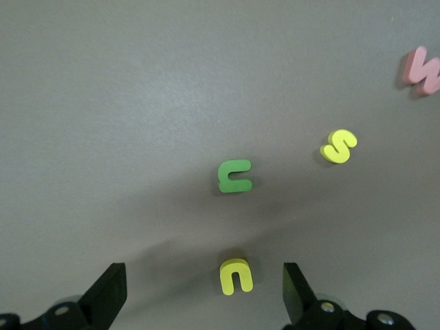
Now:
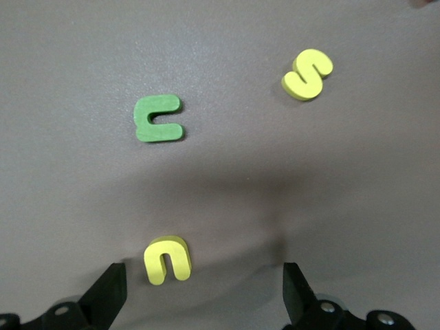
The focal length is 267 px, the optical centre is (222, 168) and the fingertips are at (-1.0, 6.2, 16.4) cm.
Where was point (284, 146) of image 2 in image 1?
[319, 195]
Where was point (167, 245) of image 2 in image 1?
[237, 266]
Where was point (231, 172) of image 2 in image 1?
[281, 214]
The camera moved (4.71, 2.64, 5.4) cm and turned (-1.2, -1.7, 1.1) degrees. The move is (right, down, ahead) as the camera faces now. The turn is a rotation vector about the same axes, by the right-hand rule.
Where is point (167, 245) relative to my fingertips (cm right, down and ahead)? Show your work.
Same point in image 1: (237, 266)
Lens distortion: small
Corrected for the turn = (237, 266) rotated by (1.2, 1.7, -1.1) degrees = (247, 260)
Shift in x = 247 - 167 = 80 px
Pixels from centre = 247 - 222 = 25 px
Depth = (focal length × move right - pixels from centre × move ahead) / shift = (267 × 4.71 - 25 × 5.4) / 80 = (1257.57 - 135) / 80 = 1122.57 / 80 = 14.0 cm
Right of the camera = (x - centre x) × depth / focal length = (167 - 222) × 14.0 / 267 = -2.9 cm
Down from the camera = (y - centre y) × depth / focal length = (245 - 168) × 14.0 / 267 = 4.0 cm
Offset = (right, down, depth) - fingertips = (-2.9, 4.0, 14.0) - (-1.0, 6.2, 16.4) = (-1.9, -2.2, -2.4) cm
Is that point where the fingertips would close? no
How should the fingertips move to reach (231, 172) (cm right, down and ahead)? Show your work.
Same point in image 1: (281, 214)
Lens distortion: small
Corrected for the turn = (281, 214) rotated by (1.2, 1.7, -1.1) degrees = (290, 207)
Shift in x = 290 - 231 = 59 px
Pixels from centre = 290 - 222 = 68 px
Depth = (focal length × move right - pixels from centre × move ahead) / shift = (267 × 4.71 - 68 × 5.4) / 59 = (1257.57 - 367.2) / 59 = 890.37 / 59 = 15.1 cm
Right of the camera = (x - centre x) × depth / focal length = (231 - 222) × 15.1 / 267 = 0.5 cm
Down from the camera = (y - centre y) × depth / focal length = (172 - 168) × 15.1 / 267 = 0.2 cm
Offset = (right, down, depth) - fingertips = (0.5, 0.2, 15.1) - (-1.0, 6.2, 16.4) = (1.5, -6.0, -1.3) cm
Is that point where the fingertips would close? no
